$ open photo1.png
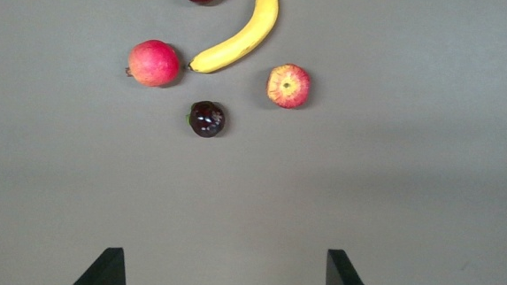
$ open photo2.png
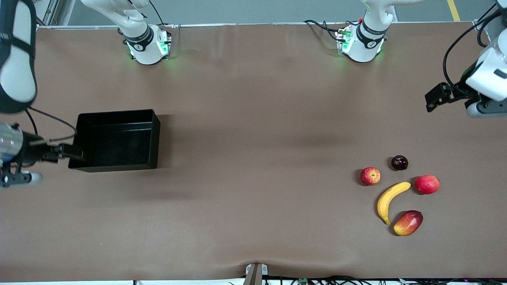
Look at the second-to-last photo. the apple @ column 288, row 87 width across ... 7cm
